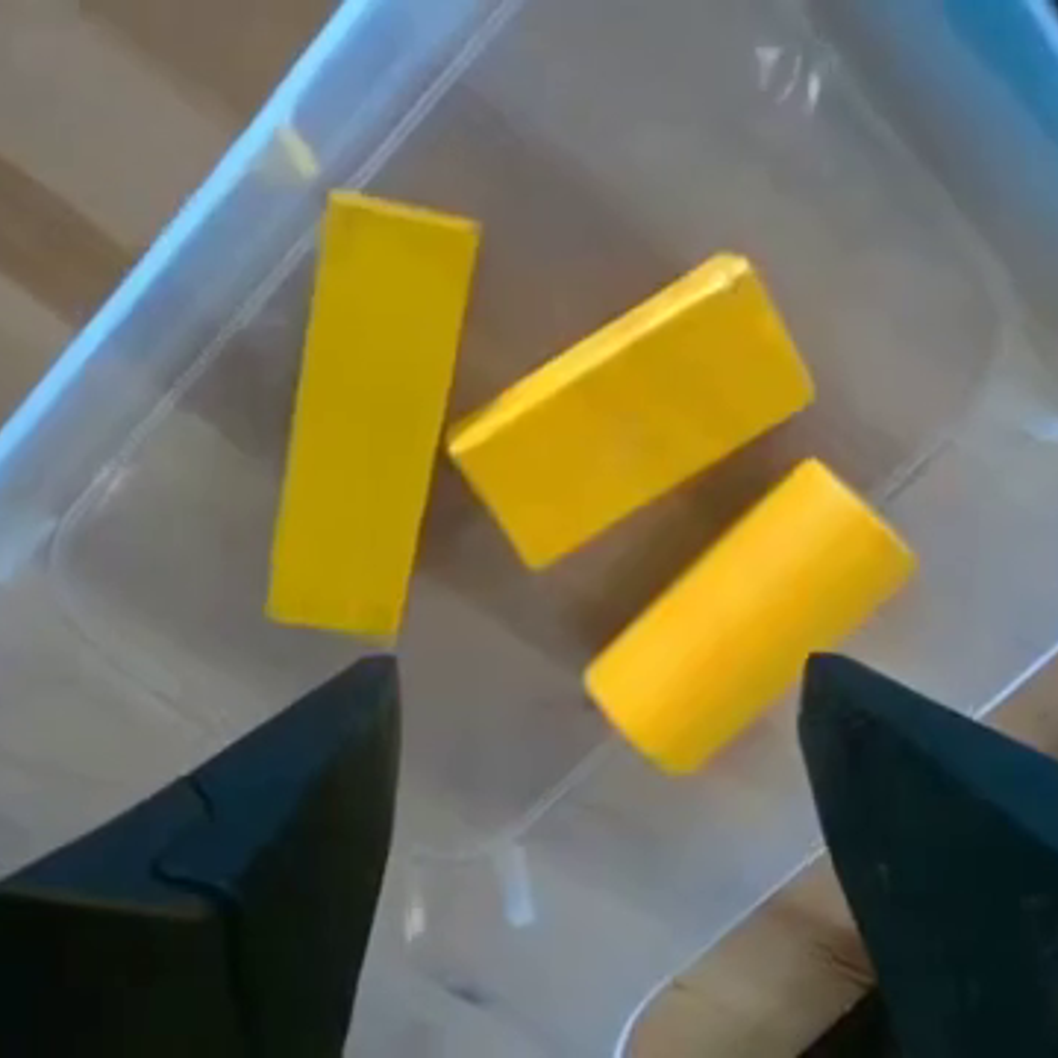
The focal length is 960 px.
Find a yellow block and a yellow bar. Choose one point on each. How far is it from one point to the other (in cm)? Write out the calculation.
Yellow block: at (395, 248), depth ≈ 15.4 cm
Yellow bar: at (806, 568), depth ≈ 17.5 cm
Gap in the image plane ≈ 9.0 cm
Depth gap = 17.5 − 15.4 = 2.1 cm
Distance = √(gap in the image plane² + depth gap²) = √(9.0² + 2.1²) = 9.2 cm
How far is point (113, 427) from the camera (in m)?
0.18
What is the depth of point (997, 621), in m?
0.21
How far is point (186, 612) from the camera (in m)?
0.19
